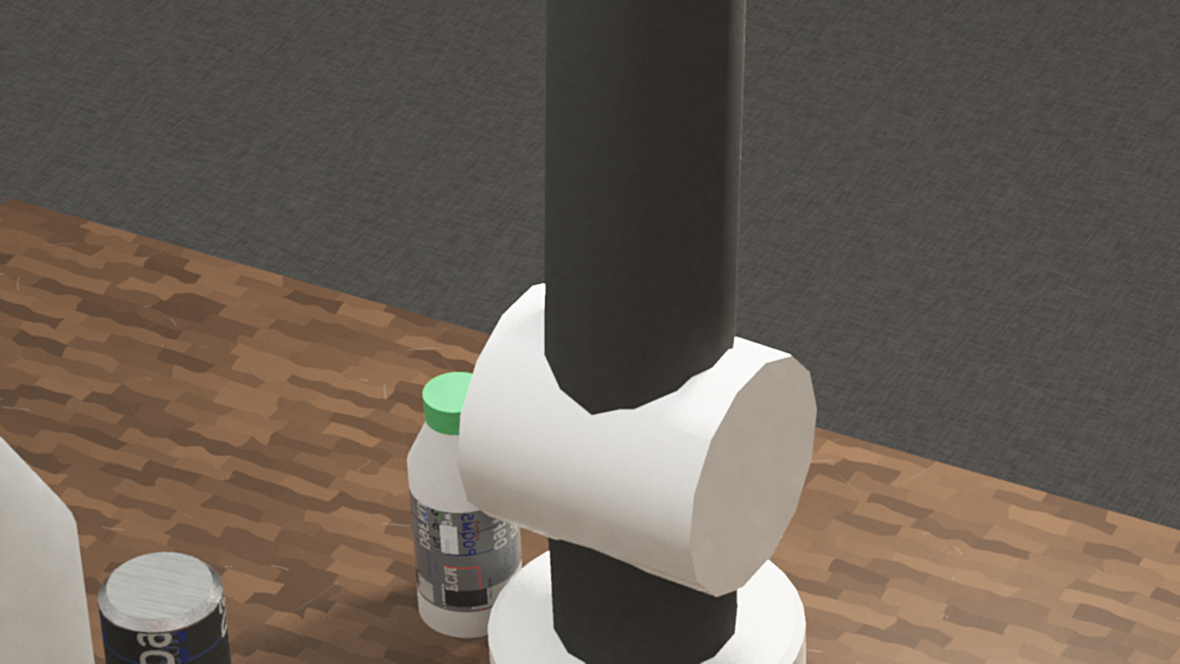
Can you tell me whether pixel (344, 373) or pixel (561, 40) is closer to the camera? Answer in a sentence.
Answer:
Pixel (561, 40) is nearer.
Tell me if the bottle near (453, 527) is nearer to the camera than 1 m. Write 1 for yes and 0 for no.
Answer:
0
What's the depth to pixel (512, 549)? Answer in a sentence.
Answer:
It's 2.19 m away.
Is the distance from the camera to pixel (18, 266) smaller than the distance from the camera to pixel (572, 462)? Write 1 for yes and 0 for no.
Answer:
0
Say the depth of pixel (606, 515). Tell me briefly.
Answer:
Around 2.05 m.
